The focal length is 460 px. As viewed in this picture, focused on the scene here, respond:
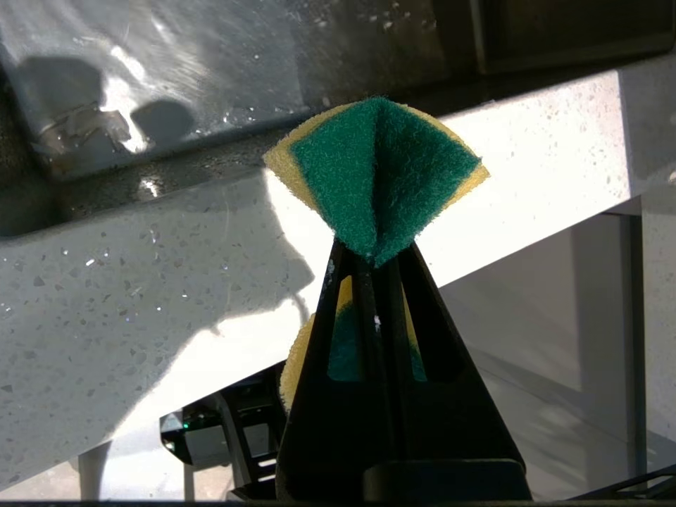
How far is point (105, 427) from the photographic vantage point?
0.664 feet

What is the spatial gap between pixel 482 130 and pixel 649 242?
280 millimetres

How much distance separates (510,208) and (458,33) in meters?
0.322

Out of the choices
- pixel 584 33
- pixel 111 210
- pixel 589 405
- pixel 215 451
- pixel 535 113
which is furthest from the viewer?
pixel 215 451

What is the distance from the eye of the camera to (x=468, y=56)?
0.537 meters

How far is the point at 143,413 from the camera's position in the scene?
0.209 m

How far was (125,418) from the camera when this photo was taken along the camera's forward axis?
20.6cm

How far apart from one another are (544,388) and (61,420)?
2.075ft

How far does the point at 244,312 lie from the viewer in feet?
0.739

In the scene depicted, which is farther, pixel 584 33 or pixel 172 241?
pixel 584 33

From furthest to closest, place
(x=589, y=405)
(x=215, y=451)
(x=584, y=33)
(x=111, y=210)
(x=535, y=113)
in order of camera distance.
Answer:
(x=215, y=451), (x=589, y=405), (x=584, y=33), (x=535, y=113), (x=111, y=210)

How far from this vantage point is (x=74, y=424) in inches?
7.73

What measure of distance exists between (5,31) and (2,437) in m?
0.300

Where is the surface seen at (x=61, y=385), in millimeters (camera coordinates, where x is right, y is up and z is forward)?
(-120, -57, 192)

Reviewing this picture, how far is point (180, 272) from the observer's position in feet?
0.682

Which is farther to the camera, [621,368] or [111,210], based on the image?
[621,368]

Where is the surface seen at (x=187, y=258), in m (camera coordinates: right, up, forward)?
(-0.070, -0.002, 0.208)

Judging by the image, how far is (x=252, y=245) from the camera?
22.2 cm

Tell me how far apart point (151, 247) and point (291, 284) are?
2.79 inches

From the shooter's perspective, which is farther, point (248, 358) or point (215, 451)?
point (215, 451)

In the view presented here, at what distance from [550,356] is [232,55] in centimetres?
54.7

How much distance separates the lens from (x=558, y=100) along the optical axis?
0.300m

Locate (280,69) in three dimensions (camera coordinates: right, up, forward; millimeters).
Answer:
(-56, 176, 436)
